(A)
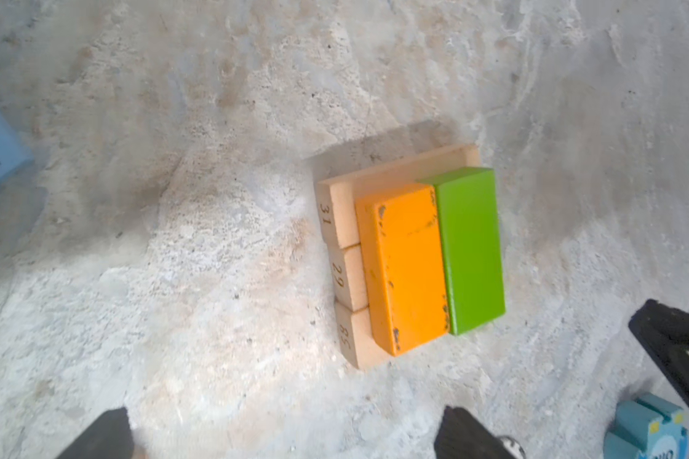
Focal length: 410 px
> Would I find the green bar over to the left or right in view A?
right
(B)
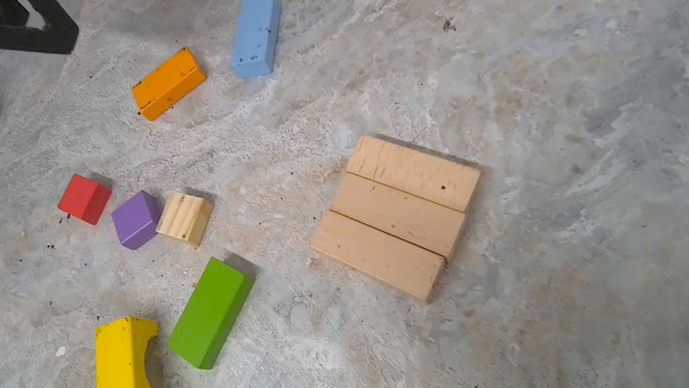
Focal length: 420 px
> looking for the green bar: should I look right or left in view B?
left
